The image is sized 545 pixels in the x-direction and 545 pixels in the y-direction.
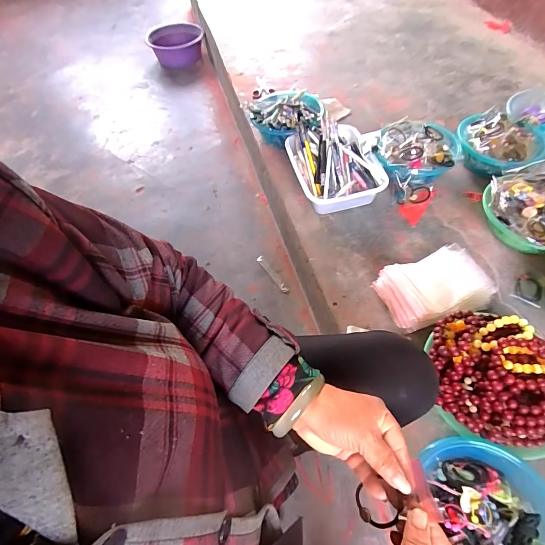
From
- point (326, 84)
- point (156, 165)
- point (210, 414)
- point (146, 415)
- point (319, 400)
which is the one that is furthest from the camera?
point (156, 165)

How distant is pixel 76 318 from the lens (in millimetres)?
209

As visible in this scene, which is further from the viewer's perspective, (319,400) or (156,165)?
(156,165)

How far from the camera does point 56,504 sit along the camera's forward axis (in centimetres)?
14.8

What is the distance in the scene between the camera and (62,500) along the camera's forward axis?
0.490 ft

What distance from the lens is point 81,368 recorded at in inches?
7.79

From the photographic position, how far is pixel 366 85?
1239mm

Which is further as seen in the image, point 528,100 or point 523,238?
point 528,100

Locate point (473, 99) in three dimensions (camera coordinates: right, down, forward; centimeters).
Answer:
(68.5, -58.8, 115.9)

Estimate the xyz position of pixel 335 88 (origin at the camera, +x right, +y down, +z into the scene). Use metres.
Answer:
(0.228, -0.668, 1.249)

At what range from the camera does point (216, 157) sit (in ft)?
4.673

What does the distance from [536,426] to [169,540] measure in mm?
532

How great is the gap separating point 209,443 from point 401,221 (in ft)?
2.539

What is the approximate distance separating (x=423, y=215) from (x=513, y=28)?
110.1cm

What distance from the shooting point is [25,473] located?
14.2 cm

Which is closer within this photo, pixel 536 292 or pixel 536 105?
pixel 536 292

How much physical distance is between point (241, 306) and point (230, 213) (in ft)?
2.784

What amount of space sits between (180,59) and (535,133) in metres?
1.733

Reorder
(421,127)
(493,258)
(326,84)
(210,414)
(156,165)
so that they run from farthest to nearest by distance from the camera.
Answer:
1. (156,165)
2. (326,84)
3. (421,127)
4. (493,258)
5. (210,414)

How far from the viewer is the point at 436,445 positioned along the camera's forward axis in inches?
20.62

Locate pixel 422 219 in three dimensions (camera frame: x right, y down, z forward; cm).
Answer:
(38.2, -13.5, 86.7)

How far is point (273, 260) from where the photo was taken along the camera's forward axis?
105.2cm

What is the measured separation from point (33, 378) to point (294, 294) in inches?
33.27
